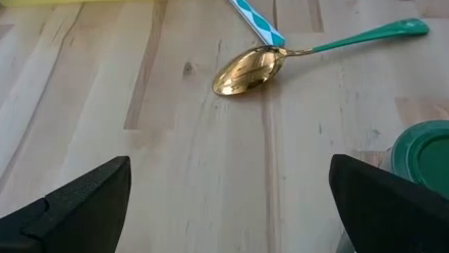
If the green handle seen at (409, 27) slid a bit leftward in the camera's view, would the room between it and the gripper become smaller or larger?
smaller
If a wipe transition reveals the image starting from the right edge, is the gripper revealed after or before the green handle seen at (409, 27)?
after
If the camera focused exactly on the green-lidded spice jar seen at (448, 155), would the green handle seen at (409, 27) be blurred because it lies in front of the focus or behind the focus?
behind the focus
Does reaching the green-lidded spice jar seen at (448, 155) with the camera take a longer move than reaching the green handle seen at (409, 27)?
no
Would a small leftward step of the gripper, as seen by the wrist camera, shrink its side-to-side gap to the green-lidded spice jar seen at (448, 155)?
no
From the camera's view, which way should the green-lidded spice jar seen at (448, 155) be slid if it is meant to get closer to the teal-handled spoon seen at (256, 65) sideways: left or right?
left
